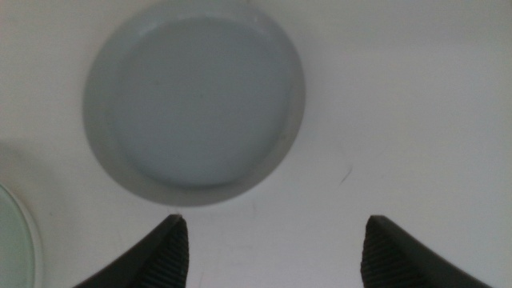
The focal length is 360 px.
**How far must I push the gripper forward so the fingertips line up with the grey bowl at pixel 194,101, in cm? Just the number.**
21.5

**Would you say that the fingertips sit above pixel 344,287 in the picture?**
yes

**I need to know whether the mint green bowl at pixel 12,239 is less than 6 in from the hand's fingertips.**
no

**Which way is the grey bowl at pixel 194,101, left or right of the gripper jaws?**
left

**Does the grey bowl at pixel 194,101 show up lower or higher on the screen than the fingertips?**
higher

